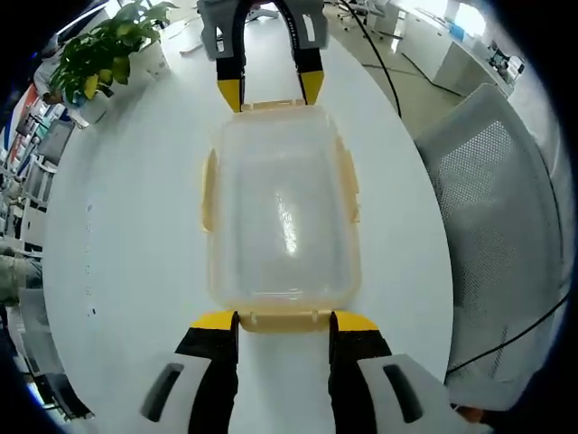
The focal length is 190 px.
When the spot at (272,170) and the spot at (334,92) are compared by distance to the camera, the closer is the spot at (272,170).
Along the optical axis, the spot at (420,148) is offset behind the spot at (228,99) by 77 millimetres.
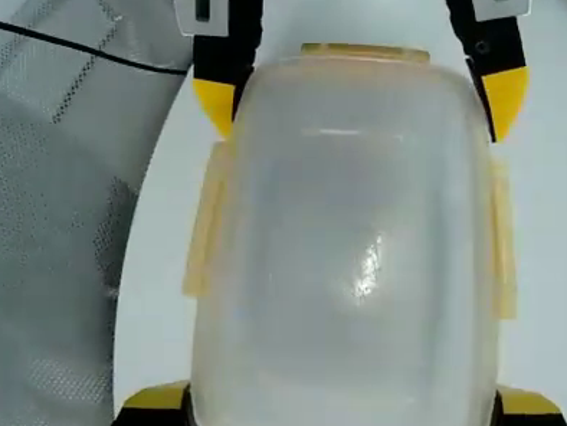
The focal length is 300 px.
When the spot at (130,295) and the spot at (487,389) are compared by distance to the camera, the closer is the spot at (487,389).
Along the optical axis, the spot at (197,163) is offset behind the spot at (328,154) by 91 millimetres.
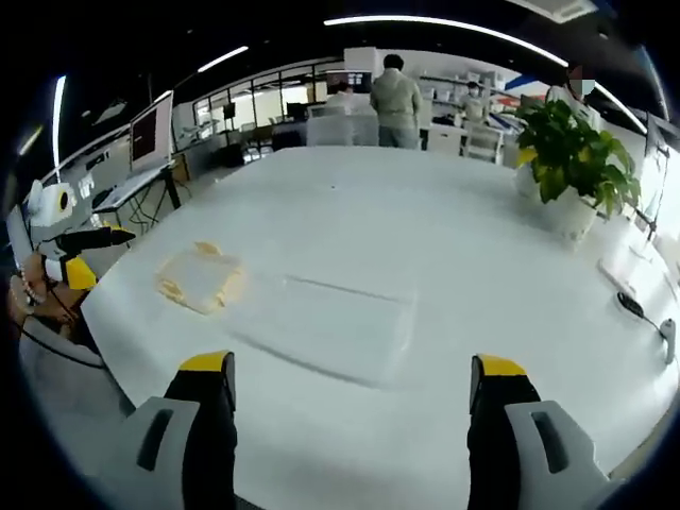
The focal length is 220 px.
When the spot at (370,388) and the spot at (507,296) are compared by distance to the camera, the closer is the spot at (370,388).
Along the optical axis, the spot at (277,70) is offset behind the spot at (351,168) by 2655 millimetres.
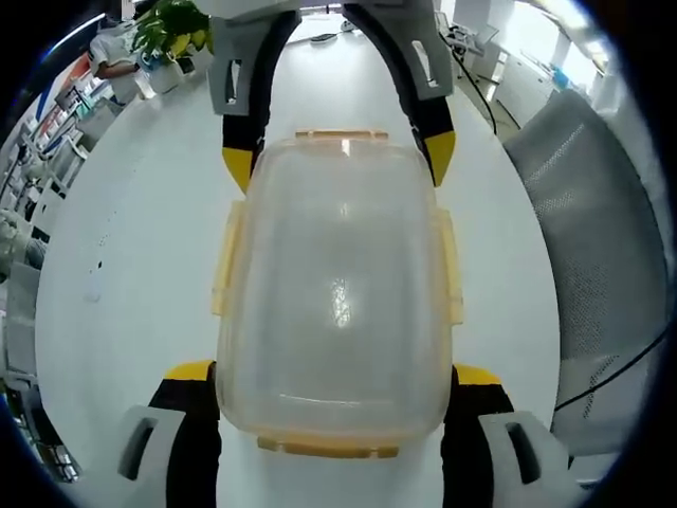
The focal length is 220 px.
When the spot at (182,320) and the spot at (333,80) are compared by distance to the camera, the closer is the spot at (182,320).
